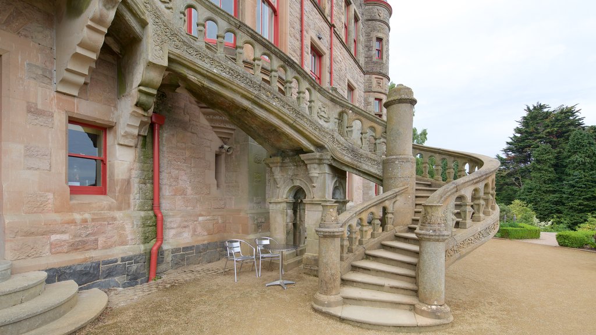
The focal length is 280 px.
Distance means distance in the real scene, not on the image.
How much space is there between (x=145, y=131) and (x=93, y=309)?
3280mm

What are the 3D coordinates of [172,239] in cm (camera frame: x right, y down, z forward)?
(-287, 164, 646)

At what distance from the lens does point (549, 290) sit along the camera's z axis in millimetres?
5484

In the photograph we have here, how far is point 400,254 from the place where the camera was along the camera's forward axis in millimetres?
5082

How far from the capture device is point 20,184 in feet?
13.7

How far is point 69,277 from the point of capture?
14.9ft

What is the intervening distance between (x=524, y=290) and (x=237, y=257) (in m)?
5.65

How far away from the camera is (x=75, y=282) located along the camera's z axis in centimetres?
457

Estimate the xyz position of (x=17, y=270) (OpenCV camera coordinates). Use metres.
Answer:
(-4.02, 1.48, 4.05)

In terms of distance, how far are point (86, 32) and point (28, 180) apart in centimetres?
238

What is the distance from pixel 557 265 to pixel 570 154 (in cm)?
1823

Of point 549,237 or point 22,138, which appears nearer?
point 22,138

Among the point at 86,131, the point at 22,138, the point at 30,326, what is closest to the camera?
the point at 30,326

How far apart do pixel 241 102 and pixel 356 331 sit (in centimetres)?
420

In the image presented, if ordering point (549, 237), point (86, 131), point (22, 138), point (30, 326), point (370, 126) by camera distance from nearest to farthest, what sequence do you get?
point (30, 326)
point (22, 138)
point (86, 131)
point (370, 126)
point (549, 237)

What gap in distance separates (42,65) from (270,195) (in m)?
5.10

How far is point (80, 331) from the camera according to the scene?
138 inches

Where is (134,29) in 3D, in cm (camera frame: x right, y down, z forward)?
(-261, -220, 450)

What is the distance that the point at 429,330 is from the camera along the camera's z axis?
3.66 meters

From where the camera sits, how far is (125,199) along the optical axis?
18.2 ft

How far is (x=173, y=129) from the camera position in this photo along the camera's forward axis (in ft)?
21.6

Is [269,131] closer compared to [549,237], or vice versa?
[269,131]

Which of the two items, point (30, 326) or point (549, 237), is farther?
point (549, 237)
